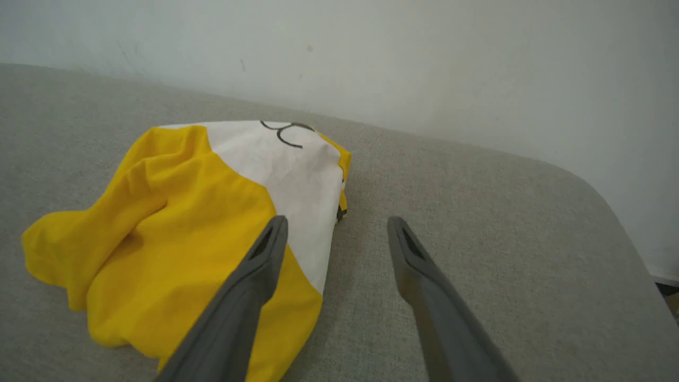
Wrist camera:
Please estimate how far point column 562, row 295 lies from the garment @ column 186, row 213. 27.6 centimetres
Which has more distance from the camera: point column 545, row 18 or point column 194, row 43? Point column 194, row 43
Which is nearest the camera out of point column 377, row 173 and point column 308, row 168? Point column 308, row 168
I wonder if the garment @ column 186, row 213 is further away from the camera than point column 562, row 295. Nope
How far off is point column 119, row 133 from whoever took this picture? 27.9 centimetres
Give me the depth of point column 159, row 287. 13.3 centimetres
